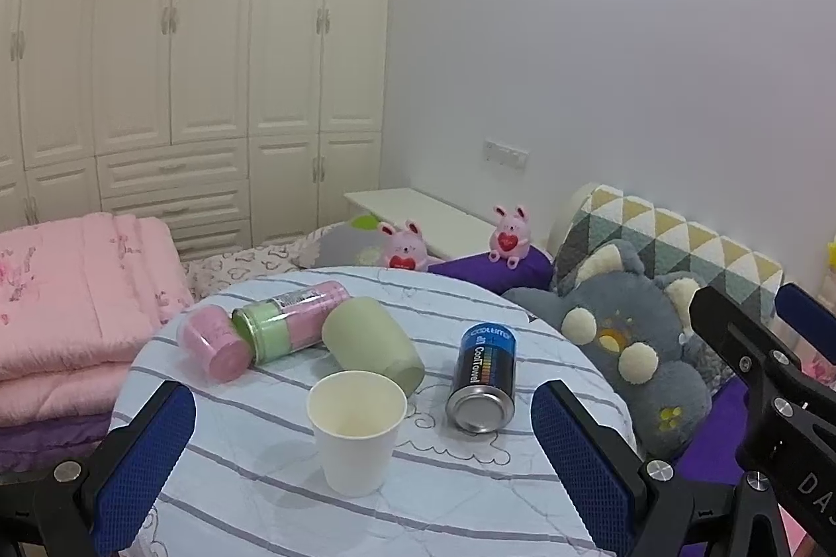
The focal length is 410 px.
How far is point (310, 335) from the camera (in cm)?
45.2
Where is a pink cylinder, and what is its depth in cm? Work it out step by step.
Location: (209, 337)
Edge pixels: (190, 312), (241, 373)
Apparent size = sqrt((241 - 190)^2 + (373 - 312)^2) = 80 px
Actual size ≈ 8.5 cm
Distance = focal length * actual size / apparent size = 410 * 8.5 / 80 = 43.6 cm
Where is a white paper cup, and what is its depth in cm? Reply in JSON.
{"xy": [356, 411], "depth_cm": 31.6}
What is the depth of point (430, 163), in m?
1.965
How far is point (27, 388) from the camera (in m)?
0.635
